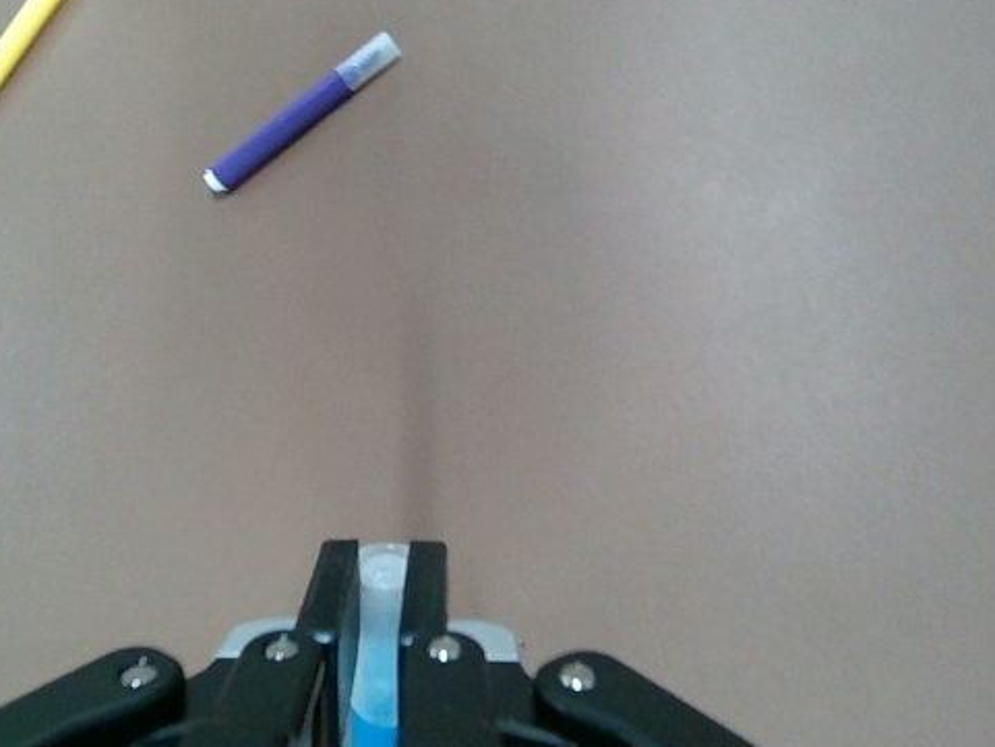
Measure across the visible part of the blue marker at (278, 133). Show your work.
True size: about 13.0 cm
Edges: (212, 187), (392, 42)
Size in the image = sqrt((392 - 212)^2 + (187 - 42)^2) = 231 px
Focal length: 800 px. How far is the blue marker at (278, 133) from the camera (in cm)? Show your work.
Depth = focal length * true size / size in the image = 800 * 13.0 / 231 = 45.0 cm
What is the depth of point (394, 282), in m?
0.405
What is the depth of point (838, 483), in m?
0.314
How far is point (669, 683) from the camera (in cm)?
30.9
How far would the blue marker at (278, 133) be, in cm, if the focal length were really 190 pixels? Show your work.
Depth = focal length * true size / size in the image = 190 * 13.0 / 231 = 10.7 cm
